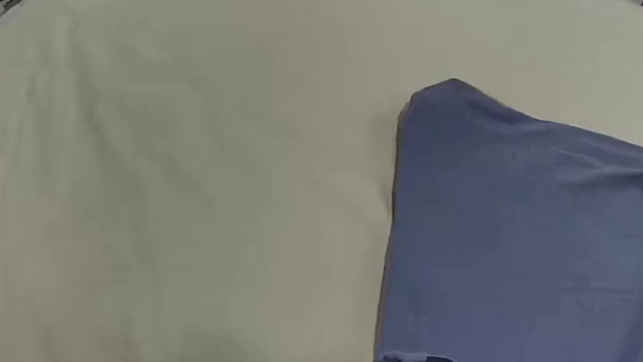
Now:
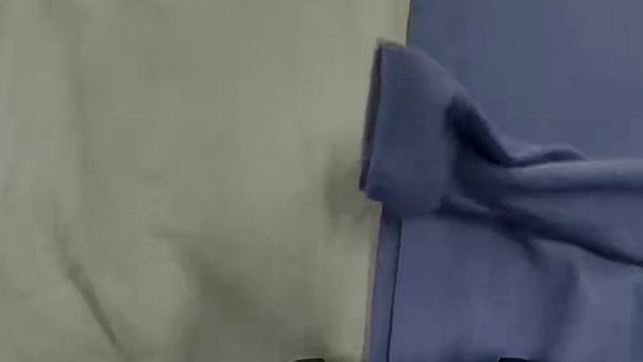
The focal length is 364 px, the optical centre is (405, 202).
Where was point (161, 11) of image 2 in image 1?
[210, 226]
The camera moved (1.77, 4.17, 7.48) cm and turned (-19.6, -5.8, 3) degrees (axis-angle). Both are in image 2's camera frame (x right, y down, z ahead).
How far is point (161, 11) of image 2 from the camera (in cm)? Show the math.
Same point in image 1: (210, 226)
Lens distortion: too large to triangulate
Depth by eye ~ 13.6 cm
